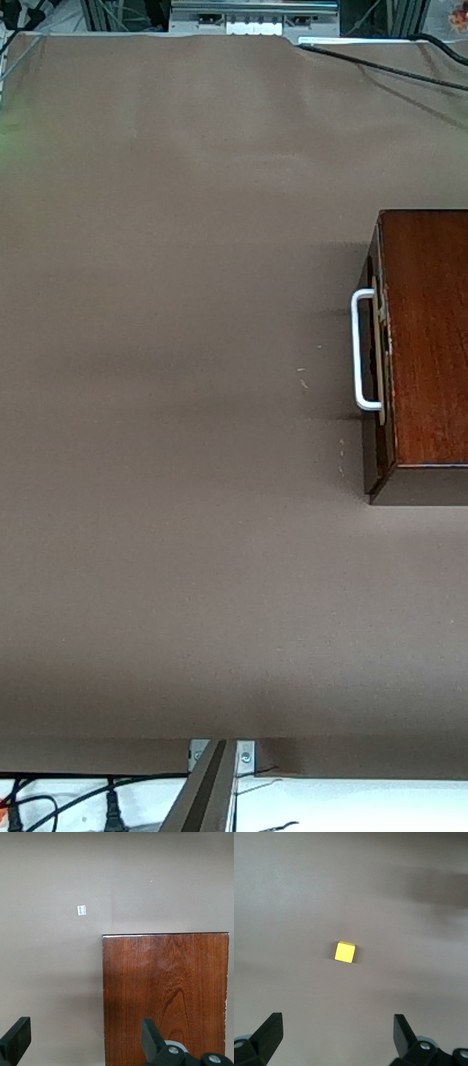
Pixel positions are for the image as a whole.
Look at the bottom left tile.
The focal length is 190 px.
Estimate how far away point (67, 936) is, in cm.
58.5
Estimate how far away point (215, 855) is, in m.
0.565
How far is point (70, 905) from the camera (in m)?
0.576
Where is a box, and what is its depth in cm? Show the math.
Location: (165, 993)
Edges: (104, 1000), (226, 998)
Apparent size = sqrt((226 - 104)^2 + (1000 - 998)^2) = 122 px
Real size: about 25.5 cm
Distance from the camera = focal length * real size / apparent size = 190 * 25.5 / 122 = 39.7 cm
